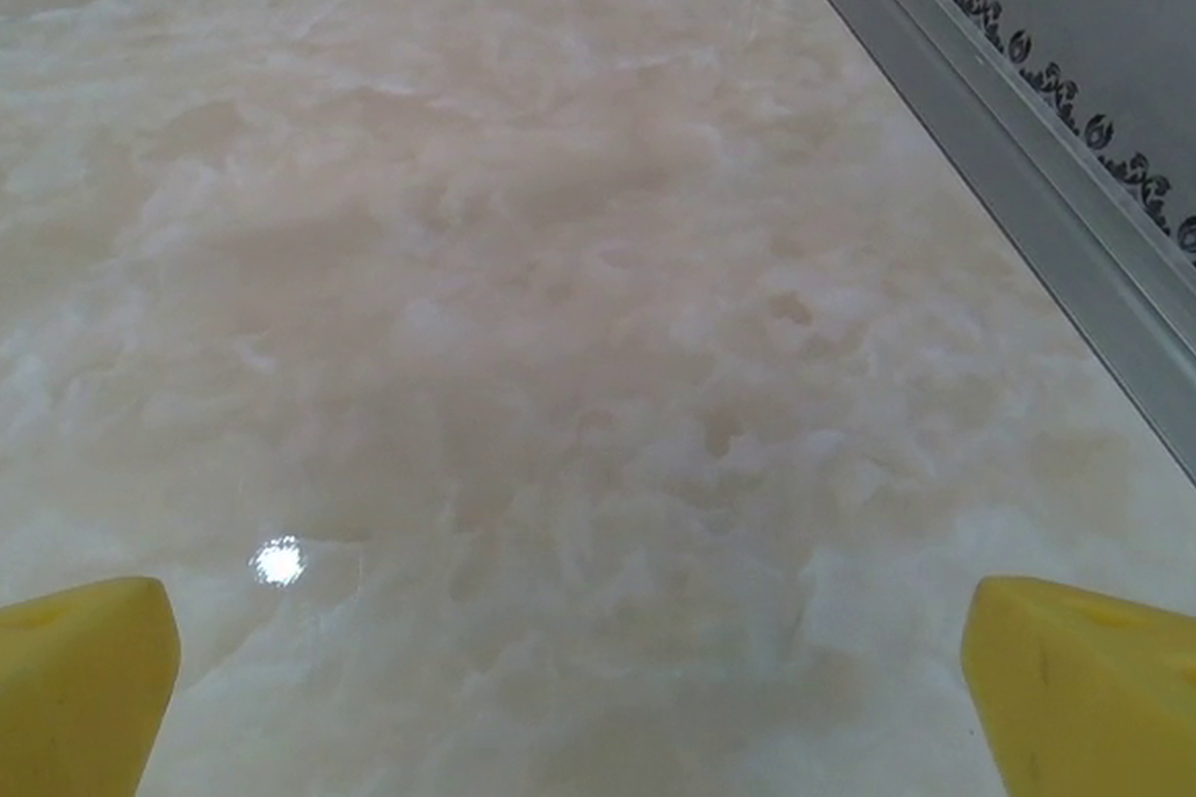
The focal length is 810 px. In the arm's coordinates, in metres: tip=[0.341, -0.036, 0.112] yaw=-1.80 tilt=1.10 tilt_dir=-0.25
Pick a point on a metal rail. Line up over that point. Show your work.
Metal rail: at (1020, 181)
Spot straight below the gripper: (558, 756)
Offset right in the image ≈ 0.164 m
Offset up in the image ≈ 0.179 m
Image right, in the arm's axes = (cos(yaw), sin(yaw)) = (cos(-1.80), sin(-1.80)) = (-0.227, -0.974)
Image up, in the arm's axes = (-sin(yaw), cos(yaw)) = (0.974, -0.227)
Move = offset right × image right + offset up × image up = 0.164 × (-0.227, -0.974) + 0.179 × (0.974, -0.227) = (0.137, -0.200) m
New position = tip + move = (0.341, -0.036) + (0.137, -0.200) = (0.478, -0.236) m
Distance to move = √(0.137² + (-0.200)²) = 0.242 m
Lined up before moving (within 0.02 m)? 0.242 ≥ 0.02, so no
